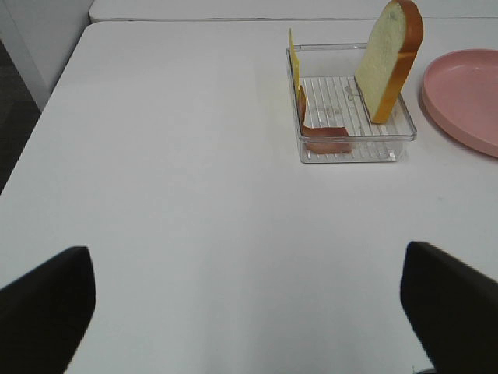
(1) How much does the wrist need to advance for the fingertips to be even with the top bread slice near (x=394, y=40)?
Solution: Looks like 372 millimetres.
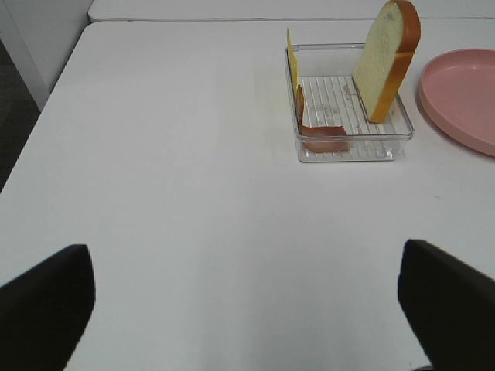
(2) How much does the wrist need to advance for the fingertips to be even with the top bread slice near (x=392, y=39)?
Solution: Looks like 373 millimetres.
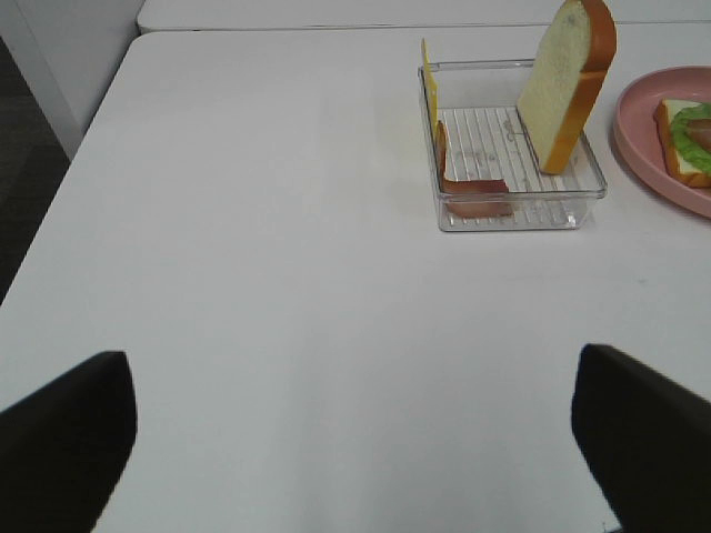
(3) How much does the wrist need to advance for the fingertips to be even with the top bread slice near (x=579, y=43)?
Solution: Looks like 366 millimetres.
